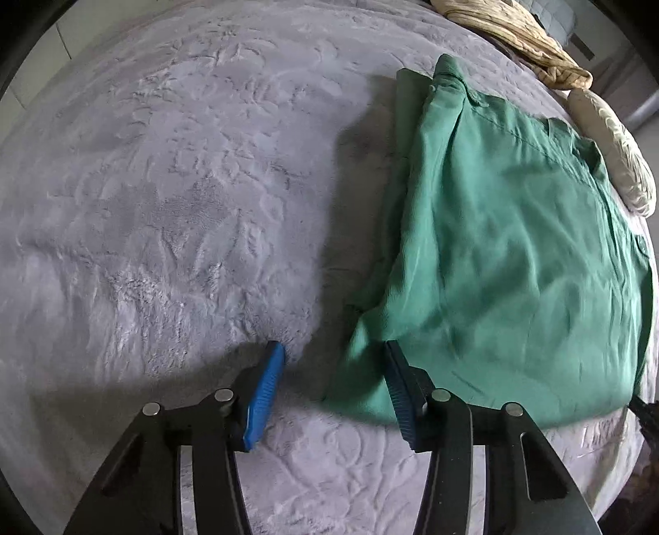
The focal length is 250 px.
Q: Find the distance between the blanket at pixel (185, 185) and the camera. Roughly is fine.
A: Looks like 127 mm.
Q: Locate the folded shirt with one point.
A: (514, 246)
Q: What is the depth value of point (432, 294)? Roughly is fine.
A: Approximately 128 mm.
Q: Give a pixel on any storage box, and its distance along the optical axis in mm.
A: I don't see any storage box in this image.
